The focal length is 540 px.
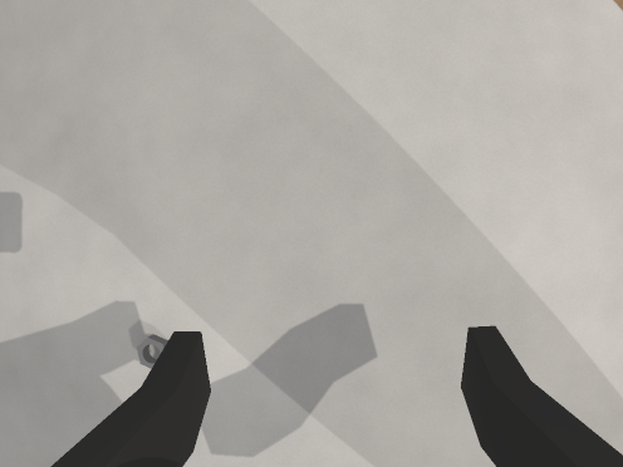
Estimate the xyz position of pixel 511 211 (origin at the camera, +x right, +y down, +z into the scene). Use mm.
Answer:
(80, -9, 204)

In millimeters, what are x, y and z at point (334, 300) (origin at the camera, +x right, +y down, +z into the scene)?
(9, 27, 214)

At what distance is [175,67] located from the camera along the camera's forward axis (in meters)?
0.22

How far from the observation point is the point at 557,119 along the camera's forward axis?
0.20 metres

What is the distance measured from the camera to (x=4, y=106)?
23.1 cm

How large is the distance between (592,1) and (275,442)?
23.8 cm

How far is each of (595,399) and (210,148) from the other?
0.649 ft

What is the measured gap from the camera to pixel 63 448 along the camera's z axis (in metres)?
0.23

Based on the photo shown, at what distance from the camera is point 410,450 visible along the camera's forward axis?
0.696 feet

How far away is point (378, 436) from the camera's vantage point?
0.21 metres

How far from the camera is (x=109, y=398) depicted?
0.23 m

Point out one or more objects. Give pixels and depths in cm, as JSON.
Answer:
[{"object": "nut", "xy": [145, 349], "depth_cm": 22.0}]

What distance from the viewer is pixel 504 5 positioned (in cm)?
20.2
